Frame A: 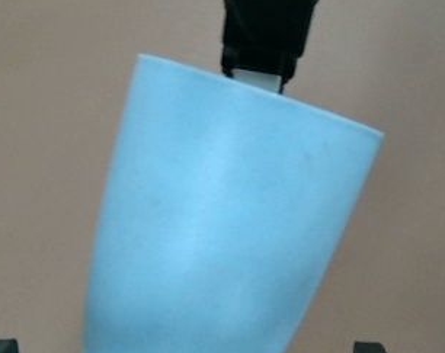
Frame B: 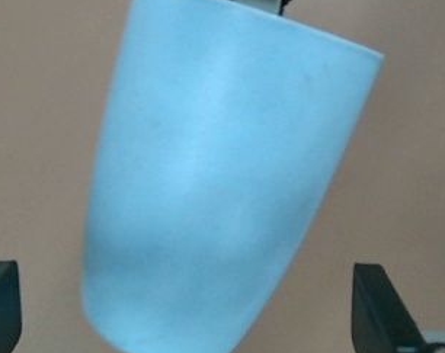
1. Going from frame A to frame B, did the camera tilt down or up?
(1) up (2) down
2
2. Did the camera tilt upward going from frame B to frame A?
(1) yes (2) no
1
